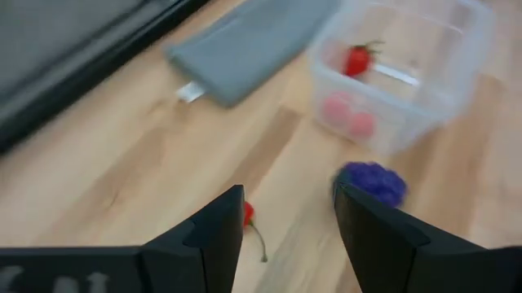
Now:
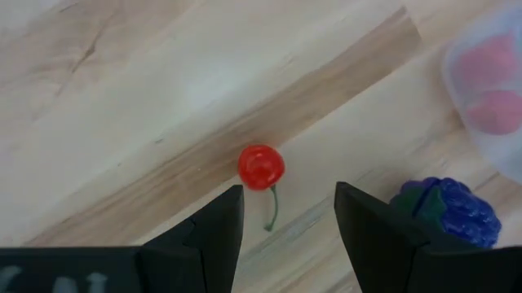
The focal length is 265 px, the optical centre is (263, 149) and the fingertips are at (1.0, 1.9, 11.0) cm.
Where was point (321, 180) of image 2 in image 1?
[285, 210]
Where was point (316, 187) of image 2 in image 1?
[284, 215]
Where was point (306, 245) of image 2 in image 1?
[297, 262]
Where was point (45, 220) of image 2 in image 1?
out of view
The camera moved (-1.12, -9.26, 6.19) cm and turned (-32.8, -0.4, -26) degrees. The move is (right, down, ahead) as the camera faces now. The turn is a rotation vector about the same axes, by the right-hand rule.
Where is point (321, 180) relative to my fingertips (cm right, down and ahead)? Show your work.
In image 1: (285, 210)
Lens distortion: small
With the camera's turn undone = (285, 210) rotated by (32.8, 0.4, 26) degrees = (293, 63)
Parallax in y = 63 − 180 = -117 px
Pixels from centre = 63 − 149 = -86 px
Depth = (focal length × move down − pixels from centre × move ahead) ÷ parallax = (265 × (-9.26) − (-86) × 6.19) ÷ (-117) = (-2453.9 − (-532.34)) ÷ (-117) = -1921.56 ÷ (-117) = 16.4 cm
Right of the camera = (x − centre x) × depth ÷ focal length = (321 − 263) × 16.4 ÷ 265 = 3.6 cm
Down from the camera = (y − centre y) × depth ÷ focal length = (180 − 149) × 16.4 ÷ 265 = 1.9 cm
From the fingertips = (right, down, depth) − fingertips = (3.6, 1.9, 16.4) − (1.0, 1.9, 11.0) = (2.6, 0.0, 5.4) cm
Between the fingers? no
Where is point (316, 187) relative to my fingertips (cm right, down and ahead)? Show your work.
In image 1: (284, 215)
Lens distortion: small
With the camera's turn undone = (284, 215) rotated by (32.8, 0.4, 26) degrees = (290, 67)
Parallax in y = 67 − 187 = -120 px
Pixels from centre = 67 − 149 = -82 px
Depth = (focal length × move down − pixels from centre × move ahead) ÷ parallax = (265 × (-9.26) − (-82) × 6.19) ÷ (-120) = (-2453.9 − (-507.58)) ÷ (-120) = -1946.32 ÷ (-120) = 16.2 cm
Right of the camera = (x − centre x) × depth ÷ focal length = (316 − 263) × 16.2 ÷ 265 = 3.2 cm
Down from the camera = (y − centre y) × depth ÷ focal length = (187 − 149) × 16.2 ÷ 265 = 2.3 cm
From the fingertips = (right, down, depth) − fingertips = (3.2, 2.3, 16.2) − (1.0, 1.9, 11.0) = (2.2, 0.4, 5.2) cm
Between the fingers? no
